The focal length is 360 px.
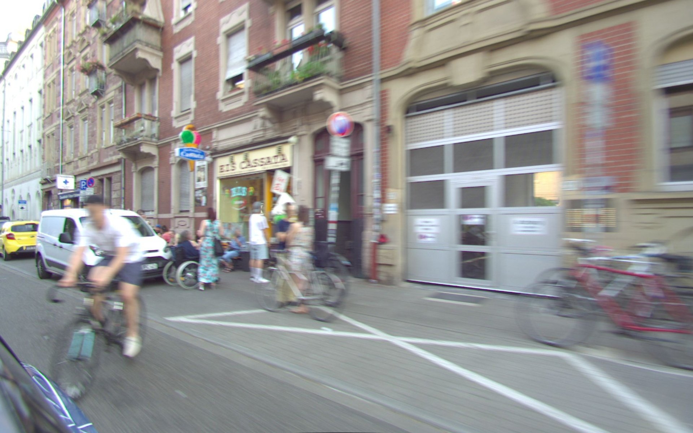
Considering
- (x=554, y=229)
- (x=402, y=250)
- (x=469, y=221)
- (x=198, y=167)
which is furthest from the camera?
(x=198, y=167)

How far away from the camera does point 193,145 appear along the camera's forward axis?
38.0 ft

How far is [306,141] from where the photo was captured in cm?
919

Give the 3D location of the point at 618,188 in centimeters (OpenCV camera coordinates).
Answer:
(402, -38, 523)

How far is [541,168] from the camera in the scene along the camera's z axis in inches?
238

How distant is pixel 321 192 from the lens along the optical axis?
9632mm

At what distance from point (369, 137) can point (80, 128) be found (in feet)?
67.0

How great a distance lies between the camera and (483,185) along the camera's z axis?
6631 mm

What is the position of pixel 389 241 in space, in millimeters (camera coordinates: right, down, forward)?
(1027, 531, 7619)

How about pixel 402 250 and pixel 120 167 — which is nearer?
pixel 402 250

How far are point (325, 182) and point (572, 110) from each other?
577 centimetres

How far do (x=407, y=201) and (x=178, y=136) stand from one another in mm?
7850

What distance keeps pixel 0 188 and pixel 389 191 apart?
44648 millimetres

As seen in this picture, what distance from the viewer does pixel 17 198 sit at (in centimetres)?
3082

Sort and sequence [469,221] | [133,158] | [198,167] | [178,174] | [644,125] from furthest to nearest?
[133,158] → [178,174] → [198,167] → [469,221] → [644,125]

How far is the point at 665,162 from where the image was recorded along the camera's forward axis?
5047 mm

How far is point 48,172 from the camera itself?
79.0 ft

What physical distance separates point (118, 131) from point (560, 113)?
16.9 metres

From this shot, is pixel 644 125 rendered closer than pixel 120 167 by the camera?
Yes

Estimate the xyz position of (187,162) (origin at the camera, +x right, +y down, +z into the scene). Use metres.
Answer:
(-4.92, -1.64, 11.49)

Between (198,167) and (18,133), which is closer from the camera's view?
(198,167)

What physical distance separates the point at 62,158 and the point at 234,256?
65.7 ft

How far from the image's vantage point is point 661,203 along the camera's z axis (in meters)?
4.90
